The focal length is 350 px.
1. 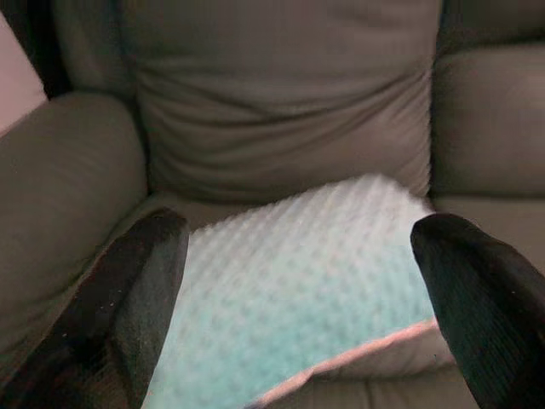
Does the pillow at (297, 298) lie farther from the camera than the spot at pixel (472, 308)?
Yes

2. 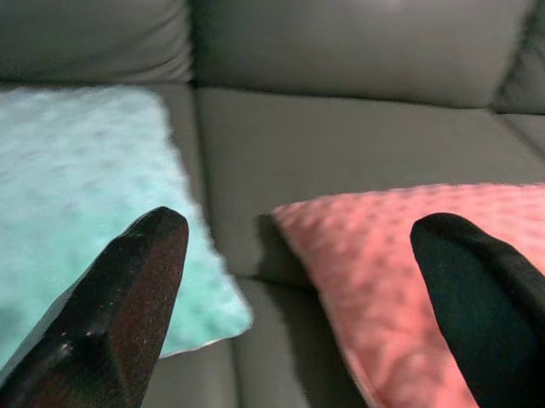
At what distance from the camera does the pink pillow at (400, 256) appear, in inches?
10.7 in

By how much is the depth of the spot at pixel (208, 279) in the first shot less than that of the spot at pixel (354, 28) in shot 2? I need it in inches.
5.4 in

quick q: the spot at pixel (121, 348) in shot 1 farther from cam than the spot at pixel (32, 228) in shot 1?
No

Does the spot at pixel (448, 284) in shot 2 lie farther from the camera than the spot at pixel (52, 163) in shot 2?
No

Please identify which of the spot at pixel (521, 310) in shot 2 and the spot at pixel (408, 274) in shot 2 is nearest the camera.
The spot at pixel (521, 310) in shot 2

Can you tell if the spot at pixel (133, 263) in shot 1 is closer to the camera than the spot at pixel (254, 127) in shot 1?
Yes

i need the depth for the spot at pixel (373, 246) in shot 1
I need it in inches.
14.2 in

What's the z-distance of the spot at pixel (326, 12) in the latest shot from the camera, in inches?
18.1 in

